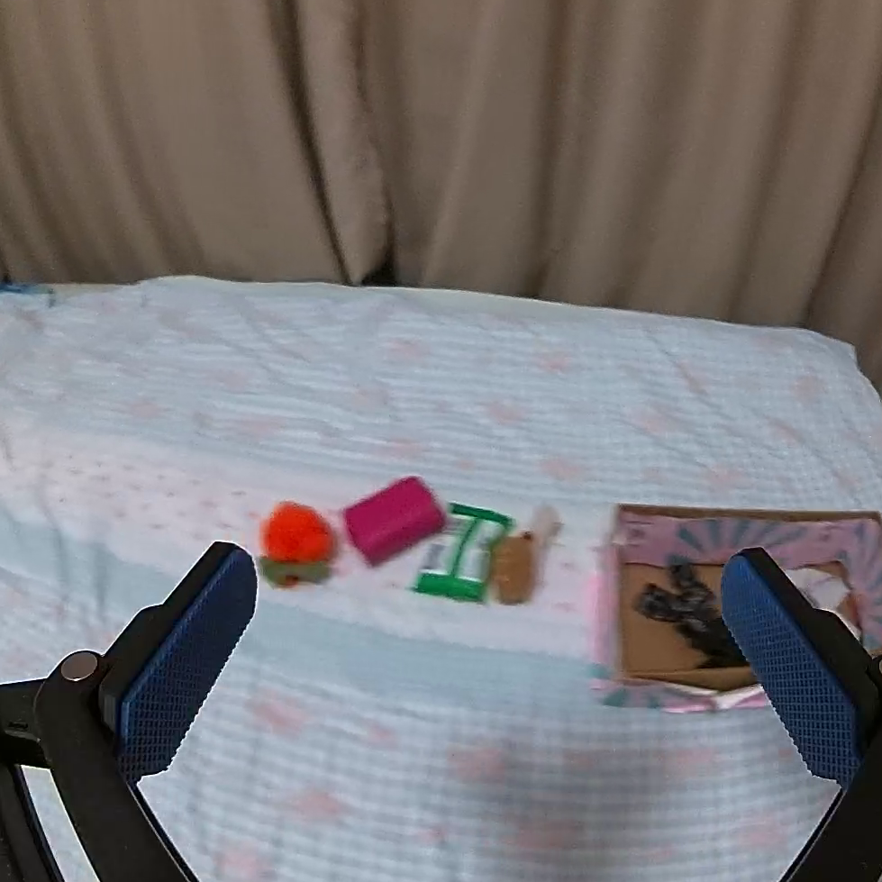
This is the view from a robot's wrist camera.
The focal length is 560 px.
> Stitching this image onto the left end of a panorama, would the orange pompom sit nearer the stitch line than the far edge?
no
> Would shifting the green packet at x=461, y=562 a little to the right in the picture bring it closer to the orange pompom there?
no
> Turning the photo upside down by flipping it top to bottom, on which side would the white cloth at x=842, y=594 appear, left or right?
right
